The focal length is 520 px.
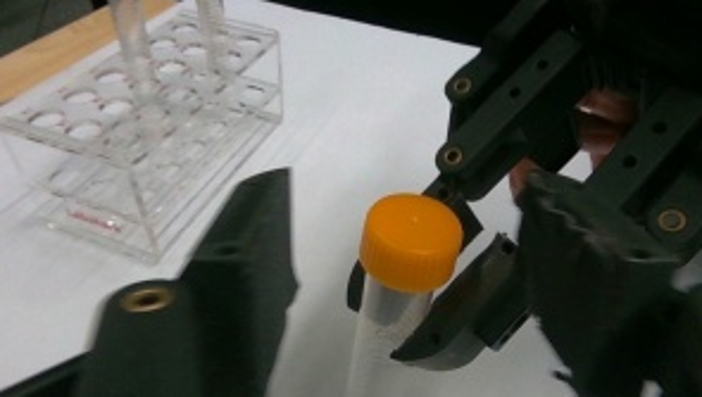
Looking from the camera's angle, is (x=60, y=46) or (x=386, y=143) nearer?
(x=386, y=143)

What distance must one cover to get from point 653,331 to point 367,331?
0.223 ft

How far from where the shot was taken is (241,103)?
0.367m

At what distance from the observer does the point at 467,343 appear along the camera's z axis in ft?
0.411

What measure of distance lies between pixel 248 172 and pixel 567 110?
0.236 meters

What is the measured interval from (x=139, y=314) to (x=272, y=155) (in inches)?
11.76

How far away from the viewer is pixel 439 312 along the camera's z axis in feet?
0.404

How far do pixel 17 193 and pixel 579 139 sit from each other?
1.063 ft

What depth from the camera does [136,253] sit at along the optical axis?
0.952 feet

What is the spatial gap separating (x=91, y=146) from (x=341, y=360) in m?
0.158

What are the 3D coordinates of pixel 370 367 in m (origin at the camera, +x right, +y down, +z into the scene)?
(0.005, 0.044, 0.134)

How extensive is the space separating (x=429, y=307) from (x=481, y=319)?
0.042 feet

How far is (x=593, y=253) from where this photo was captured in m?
0.073

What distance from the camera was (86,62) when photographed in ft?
1.466

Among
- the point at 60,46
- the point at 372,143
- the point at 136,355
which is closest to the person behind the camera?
the point at 136,355

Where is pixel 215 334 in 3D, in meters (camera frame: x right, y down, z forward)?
(-0.021, 0.021, 0.081)

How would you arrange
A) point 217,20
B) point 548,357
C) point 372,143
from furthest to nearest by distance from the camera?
point 372,143
point 217,20
point 548,357

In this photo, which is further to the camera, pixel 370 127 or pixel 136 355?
pixel 370 127

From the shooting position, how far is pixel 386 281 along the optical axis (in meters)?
0.107

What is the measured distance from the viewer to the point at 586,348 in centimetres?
7.5

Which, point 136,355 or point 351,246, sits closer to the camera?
point 136,355

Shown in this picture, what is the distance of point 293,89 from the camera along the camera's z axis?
1.408ft

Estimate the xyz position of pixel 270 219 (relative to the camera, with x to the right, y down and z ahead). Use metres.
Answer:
(-0.014, 0.004, 0.089)
